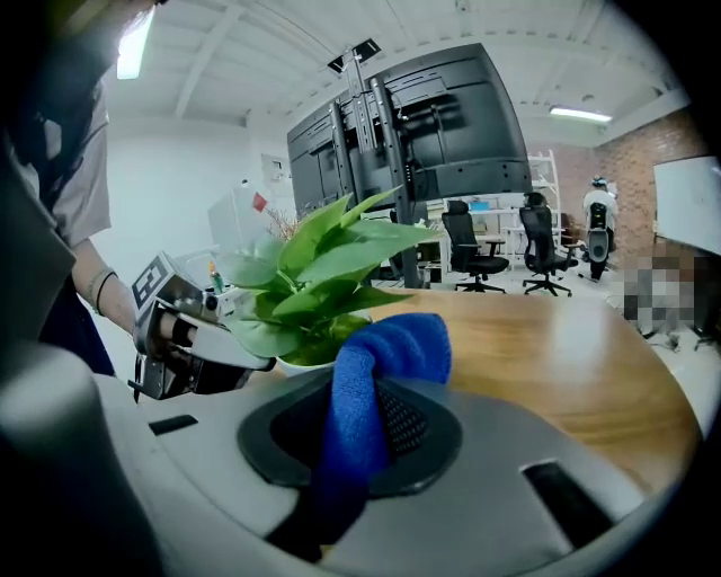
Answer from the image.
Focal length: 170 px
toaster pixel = No toaster in view.
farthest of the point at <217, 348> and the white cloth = Not in view.
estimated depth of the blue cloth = 9.8 cm.
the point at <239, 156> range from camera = 134.4 cm.
